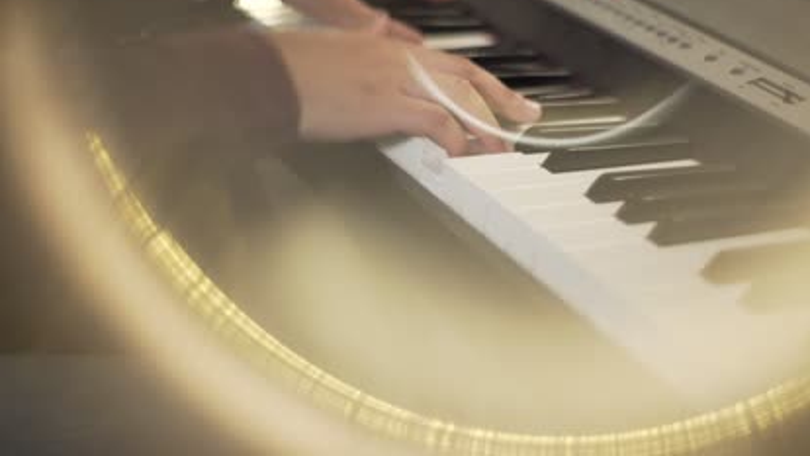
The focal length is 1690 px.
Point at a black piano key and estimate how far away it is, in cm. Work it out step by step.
Location: (726, 224)
Endpoints: (650, 233), (801, 214)
Size in pixels = √((801 − 650)² + (233 − 214)²) = 152 px
Real size ≈ 8.5 cm
Distance = focal length × real size ÷ size in pixels = 1690 × 8.5 ÷ 152 = 94.5 cm
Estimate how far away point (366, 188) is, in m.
1.150
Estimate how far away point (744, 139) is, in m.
1.008
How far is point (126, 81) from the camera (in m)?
1.014
